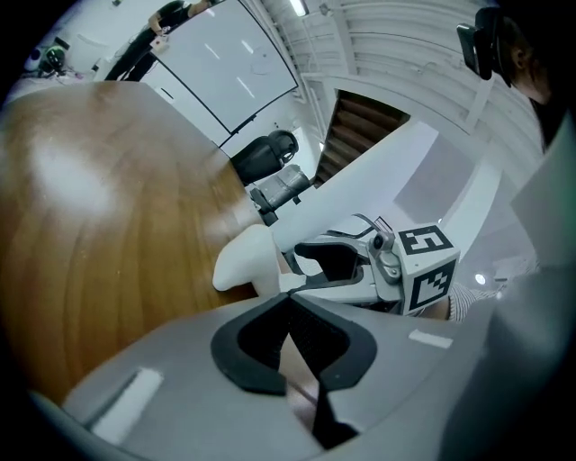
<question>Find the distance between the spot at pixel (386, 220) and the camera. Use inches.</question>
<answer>Roughly 206.5 inches.</answer>
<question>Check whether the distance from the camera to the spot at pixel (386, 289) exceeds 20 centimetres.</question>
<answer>No.</answer>
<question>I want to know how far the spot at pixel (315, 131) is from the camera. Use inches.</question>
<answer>Roughly 132.8 inches.</answer>
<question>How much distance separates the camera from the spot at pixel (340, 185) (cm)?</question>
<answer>Roughly 109.9 centimetres.</answer>
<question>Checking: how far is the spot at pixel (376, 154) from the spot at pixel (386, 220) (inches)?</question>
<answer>Roughly 217.2 inches.</answer>
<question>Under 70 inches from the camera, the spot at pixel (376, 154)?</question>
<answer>Yes.</answer>
